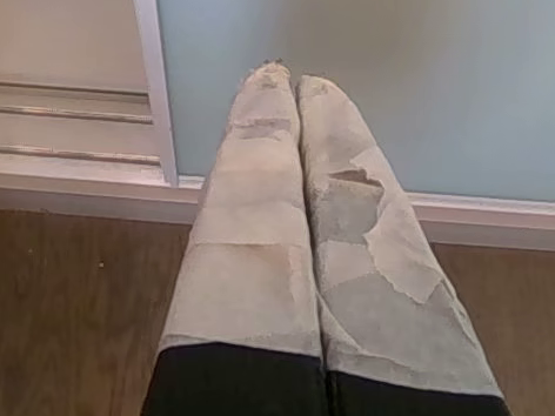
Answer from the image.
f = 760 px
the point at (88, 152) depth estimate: 0.689 m
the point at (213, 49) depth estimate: 0.482 m
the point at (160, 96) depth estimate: 0.532 m
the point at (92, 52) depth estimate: 0.720 m
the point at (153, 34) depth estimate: 0.459 m
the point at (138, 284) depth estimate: 0.719 m
